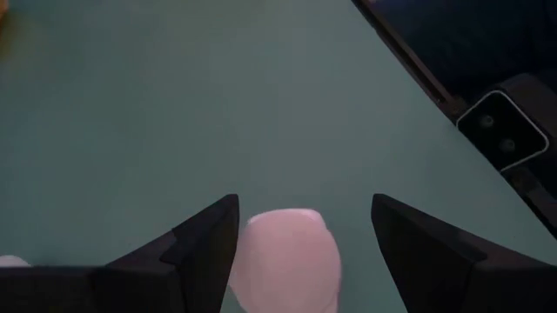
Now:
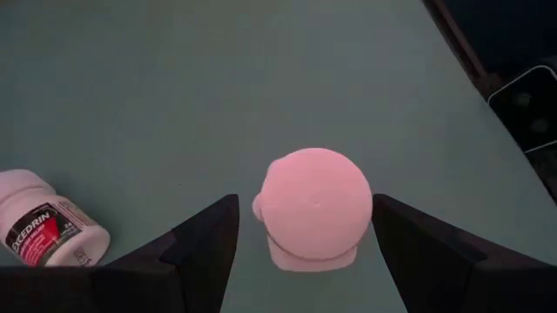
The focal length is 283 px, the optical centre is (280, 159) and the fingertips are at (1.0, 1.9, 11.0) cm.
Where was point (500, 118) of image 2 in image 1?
[470, 140]
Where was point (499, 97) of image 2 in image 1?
[465, 120]
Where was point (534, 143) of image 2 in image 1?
[507, 162]
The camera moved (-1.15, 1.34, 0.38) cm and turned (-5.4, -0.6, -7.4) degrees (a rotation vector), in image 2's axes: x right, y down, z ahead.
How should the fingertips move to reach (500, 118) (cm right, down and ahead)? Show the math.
In image 1: (470, 140)
Lens distortion: small
Corrected for the turn = (470, 140) rotated by (5.4, 0.6, 7.4) degrees = (478, 138)
Shift in x = 478 - 500 = -22 px
Pixels from centre = 478 - 280 = 198 px
Depth = (focal length · move right - pixels from centre · move ahead) / shift = (283 · (-1.15) - 198 · 0.38) / (-22) = (-325.45 - 75.24) / (-22) = -400.69 / (-22) = 18.2 cm
Right of the camera ≈ 14.4 cm
Down from the camera ≈ -2.6 cm
From the fingertips = (right, down, depth) - fingertips = (14.4, -2.6, 18.2) - (1.0, 1.9, 11.0) = (13.4, -4.5, 7.2) cm
If I closed now, would that point be between the fingertips? no
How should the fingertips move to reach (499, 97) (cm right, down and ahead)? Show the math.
In image 1: (465, 120)
Lens distortion: small
Corrected for the turn = (465, 120) rotated by (5.4, 0.6, 7.4) degrees = (477, 117)
Shift in x = 477 - 499 = -22 px
Pixels from centre = 477 - 280 = 197 px
Depth = (focal length · move right - pixels from centre · move ahead) / shift = (283 · (-1.15) - 197 · 0.38) / (-22) = (-325.45 - 74.86) / (-22) = -400.31 / (-22) = 18.2 cm
Right of the camera ≈ 14.3 cm
Down from the camera ≈ -4.0 cm
From the fingertips = (right, down, depth) - fingertips = (14.3, -4.0, 18.2) - (1.0, 1.9, 11.0) = (13.3, -5.9, 7.2) cm
If I closed now, would that point be between the fingertips? no
